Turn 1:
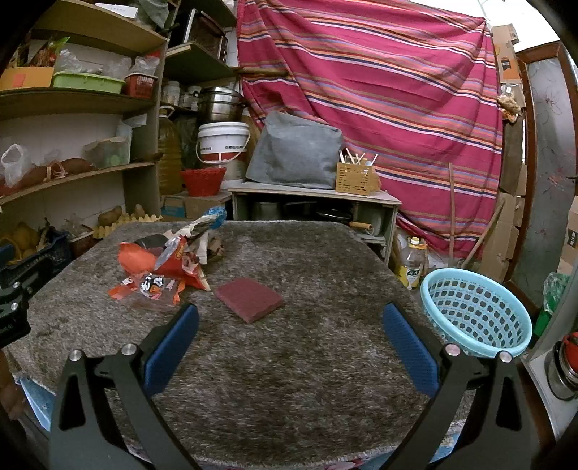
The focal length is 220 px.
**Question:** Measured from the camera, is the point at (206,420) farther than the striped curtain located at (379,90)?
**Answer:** nope

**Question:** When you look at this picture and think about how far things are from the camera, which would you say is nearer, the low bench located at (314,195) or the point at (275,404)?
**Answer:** point at (275,404)

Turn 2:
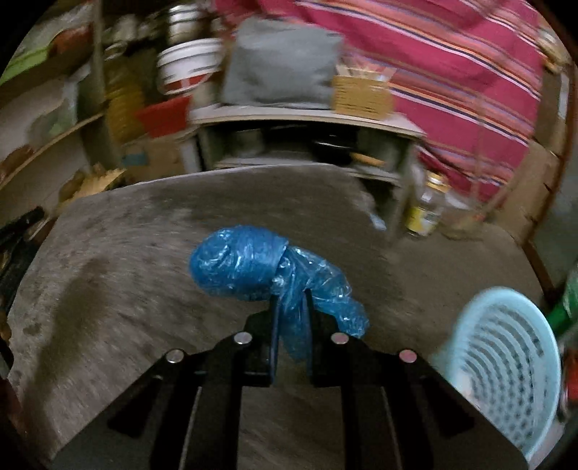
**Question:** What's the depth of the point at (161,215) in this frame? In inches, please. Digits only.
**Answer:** 12.8

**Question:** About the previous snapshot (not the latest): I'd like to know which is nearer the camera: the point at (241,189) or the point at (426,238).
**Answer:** point at (241,189)

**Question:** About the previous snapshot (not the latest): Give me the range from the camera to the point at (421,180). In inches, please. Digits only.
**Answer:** 46.2

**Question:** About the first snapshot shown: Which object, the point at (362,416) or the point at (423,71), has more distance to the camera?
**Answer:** point at (423,71)

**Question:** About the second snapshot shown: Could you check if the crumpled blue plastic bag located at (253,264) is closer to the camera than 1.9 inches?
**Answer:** nope

